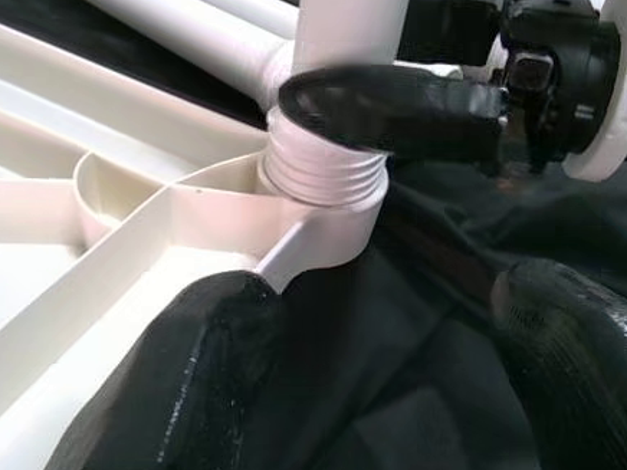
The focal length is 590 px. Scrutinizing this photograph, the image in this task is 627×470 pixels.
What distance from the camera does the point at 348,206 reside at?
0.213 meters

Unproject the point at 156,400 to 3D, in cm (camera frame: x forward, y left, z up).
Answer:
(6.2, 1.7, -1.7)

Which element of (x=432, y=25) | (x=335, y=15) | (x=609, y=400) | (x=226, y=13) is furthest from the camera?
(x=226, y=13)

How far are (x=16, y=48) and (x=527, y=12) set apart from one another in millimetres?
201

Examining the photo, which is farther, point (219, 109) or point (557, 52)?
point (219, 109)

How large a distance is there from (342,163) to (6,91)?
0.155m

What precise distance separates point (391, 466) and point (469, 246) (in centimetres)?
10.4

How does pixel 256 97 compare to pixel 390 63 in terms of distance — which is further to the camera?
pixel 256 97

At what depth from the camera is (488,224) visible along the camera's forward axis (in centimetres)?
25.9

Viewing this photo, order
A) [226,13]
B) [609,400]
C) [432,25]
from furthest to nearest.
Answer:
[226,13], [432,25], [609,400]

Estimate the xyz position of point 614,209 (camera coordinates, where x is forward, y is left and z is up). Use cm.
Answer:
(28.1, -14.8, 1.3)

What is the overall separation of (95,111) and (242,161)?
74 millimetres

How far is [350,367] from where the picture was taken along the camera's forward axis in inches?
8.05

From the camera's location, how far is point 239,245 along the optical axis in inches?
8.16

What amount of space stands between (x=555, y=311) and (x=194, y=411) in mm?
48

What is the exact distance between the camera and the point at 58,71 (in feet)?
0.797

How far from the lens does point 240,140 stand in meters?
0.228

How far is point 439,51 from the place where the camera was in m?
0.224

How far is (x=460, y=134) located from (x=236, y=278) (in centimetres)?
10.4

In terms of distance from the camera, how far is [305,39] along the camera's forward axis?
7.23 inches

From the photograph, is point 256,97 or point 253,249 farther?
point 256,97

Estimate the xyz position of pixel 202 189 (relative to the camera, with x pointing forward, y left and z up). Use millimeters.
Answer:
(197, 37, 15)

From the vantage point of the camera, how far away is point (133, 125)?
240 millimetres
